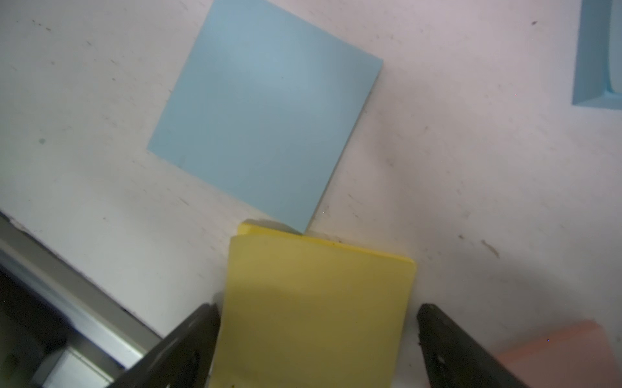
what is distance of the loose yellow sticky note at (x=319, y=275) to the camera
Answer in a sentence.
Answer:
The camera is 8.4 cm from the loose yellow sticky note at (x=319, y=275).
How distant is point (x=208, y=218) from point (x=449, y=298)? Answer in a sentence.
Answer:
The distance is about 9.8 cm.
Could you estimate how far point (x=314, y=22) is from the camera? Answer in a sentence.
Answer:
It's roughly 8.3 cm from the lens.
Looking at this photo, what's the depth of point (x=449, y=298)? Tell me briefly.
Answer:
Roughly 8.5 cm from the viewpoint.
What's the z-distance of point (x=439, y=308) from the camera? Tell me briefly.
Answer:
Maybe 8.6 cm.
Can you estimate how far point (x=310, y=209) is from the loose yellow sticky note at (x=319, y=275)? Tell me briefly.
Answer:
Best guess: 2.4 cm.
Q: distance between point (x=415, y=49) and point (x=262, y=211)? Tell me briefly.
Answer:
About 8.3 cm, straight-line.
